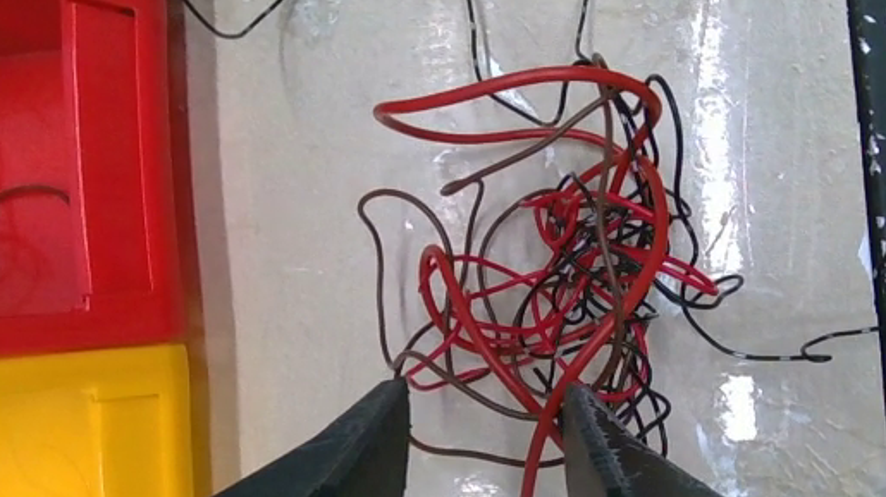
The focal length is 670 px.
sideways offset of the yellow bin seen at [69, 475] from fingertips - 6.3 inches left.
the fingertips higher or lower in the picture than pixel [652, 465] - Higher.
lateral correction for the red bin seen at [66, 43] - Left.
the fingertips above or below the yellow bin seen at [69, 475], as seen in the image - Above.
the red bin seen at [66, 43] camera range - 7.9 inches.
